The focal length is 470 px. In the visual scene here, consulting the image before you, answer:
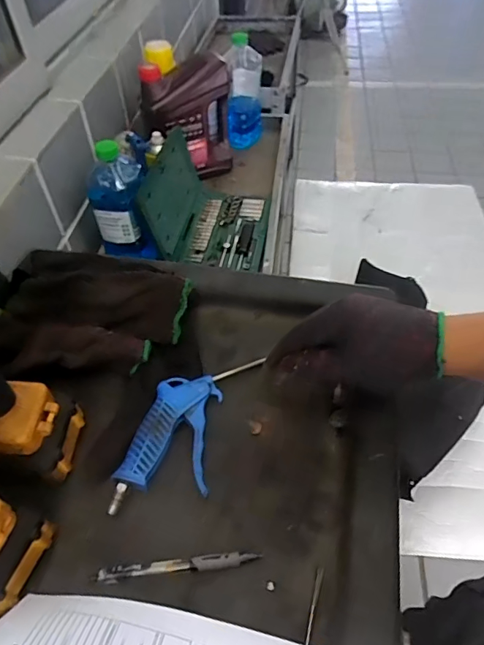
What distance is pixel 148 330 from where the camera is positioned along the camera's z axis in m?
0.52

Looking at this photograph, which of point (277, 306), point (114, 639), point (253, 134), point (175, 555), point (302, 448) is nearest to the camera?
point (114, 639)

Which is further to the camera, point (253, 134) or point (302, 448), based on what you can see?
point (253, 134)

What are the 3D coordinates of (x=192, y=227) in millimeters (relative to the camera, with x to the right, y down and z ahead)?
(-110, -211, 1043)

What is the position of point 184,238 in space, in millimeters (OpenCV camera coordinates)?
(-125, -184, 1019)

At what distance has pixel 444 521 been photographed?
128.8cm

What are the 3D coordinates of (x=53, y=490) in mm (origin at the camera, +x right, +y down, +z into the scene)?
(-174, 155, 430)

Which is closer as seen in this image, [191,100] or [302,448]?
[302,448]

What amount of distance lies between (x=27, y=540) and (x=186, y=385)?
19.5 cm

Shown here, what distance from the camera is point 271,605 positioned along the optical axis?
36.9 cm

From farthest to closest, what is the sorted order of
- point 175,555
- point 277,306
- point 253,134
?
point 253,134 → point 277,306 → point 175,555

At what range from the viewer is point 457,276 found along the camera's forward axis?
6.295 feet

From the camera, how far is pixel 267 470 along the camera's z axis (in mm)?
450

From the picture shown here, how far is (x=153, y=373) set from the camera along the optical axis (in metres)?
0.50

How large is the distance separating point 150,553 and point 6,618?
0.11 m

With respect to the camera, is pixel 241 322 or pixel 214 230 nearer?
pixel 241 322

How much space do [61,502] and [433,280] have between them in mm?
1788

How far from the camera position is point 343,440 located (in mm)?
448

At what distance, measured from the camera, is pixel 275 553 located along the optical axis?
0.40 meters

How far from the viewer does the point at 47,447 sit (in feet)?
1.35

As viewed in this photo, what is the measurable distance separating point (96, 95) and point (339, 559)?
3.422 ft

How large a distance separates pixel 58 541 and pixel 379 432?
0.30 meters

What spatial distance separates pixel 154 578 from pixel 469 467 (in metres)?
1.28
